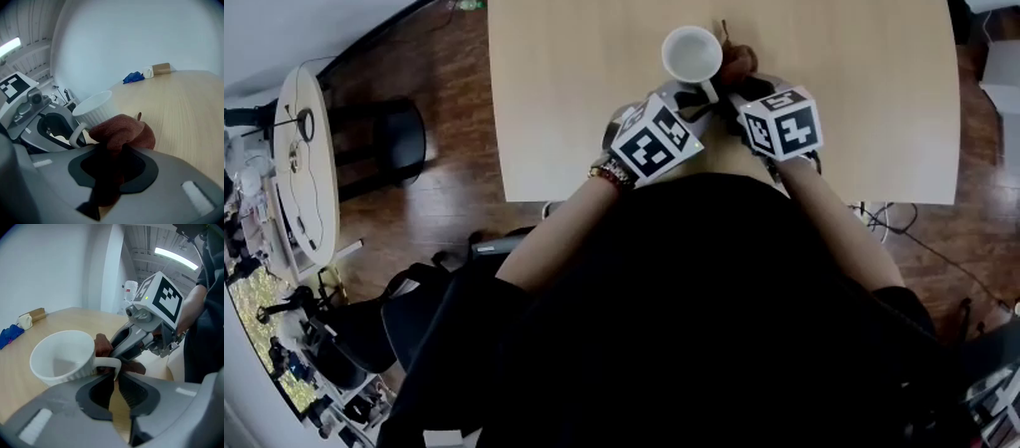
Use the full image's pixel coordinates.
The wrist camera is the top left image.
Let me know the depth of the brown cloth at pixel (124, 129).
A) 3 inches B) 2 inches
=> A) 3 inches
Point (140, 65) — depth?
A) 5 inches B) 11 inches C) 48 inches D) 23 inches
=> D) 23 inches
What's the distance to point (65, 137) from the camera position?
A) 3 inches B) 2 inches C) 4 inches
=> C) 4 inches
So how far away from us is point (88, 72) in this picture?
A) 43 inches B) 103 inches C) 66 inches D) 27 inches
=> A) 43 inches
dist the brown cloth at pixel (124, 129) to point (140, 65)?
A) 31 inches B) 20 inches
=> A) 31 inches
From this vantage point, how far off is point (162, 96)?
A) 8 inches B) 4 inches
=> A) 8 inches
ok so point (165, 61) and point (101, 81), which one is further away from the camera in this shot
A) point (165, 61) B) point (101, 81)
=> B) point (101, 81)
